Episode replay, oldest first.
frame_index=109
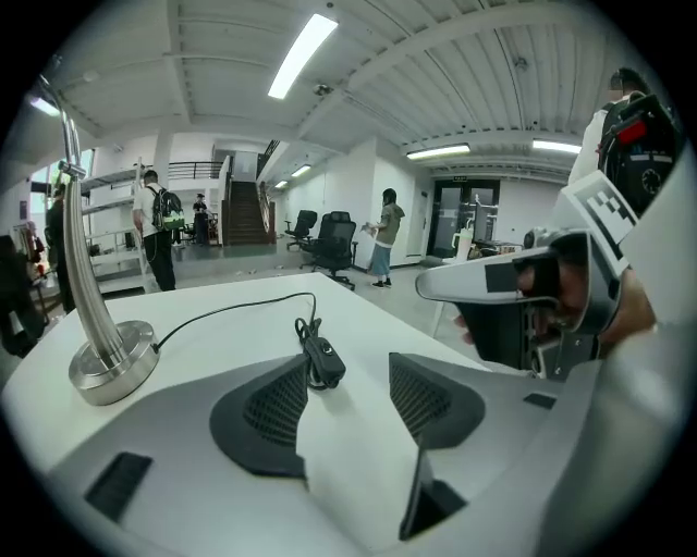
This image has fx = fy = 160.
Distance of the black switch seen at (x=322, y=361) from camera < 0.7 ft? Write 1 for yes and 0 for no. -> 1
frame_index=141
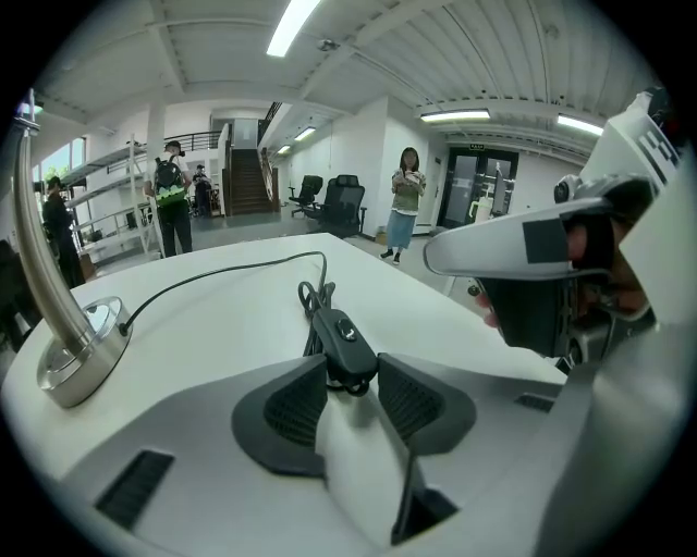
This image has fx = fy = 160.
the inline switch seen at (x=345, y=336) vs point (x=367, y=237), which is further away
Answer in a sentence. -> It's point (x=367, y=237).
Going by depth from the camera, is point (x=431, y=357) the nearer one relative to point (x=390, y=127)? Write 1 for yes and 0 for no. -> 1
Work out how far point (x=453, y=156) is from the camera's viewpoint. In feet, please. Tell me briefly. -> 10.5 ft, roughly.
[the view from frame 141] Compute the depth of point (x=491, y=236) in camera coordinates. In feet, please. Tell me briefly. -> Maybe 0.2 ft.
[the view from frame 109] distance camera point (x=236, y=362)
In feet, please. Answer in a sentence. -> I'd estimate 0.6 ft.
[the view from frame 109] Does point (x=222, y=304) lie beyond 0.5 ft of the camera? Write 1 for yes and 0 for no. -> 1
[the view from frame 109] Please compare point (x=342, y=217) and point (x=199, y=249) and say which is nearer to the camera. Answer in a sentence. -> Point (x=342, y=217) is the nearer one.
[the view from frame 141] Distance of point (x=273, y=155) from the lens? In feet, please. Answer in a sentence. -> It's about 14.7 ft away.
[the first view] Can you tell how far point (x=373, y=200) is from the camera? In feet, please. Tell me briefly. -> Estimated at 9.2 ft.
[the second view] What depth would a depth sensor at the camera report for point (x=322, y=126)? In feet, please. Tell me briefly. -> Depth: 10.4 ft.
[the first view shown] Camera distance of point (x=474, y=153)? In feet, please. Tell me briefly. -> 7.7 ft, roughly.
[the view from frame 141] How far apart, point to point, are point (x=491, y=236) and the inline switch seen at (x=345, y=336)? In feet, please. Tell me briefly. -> Around 0.3 ft.
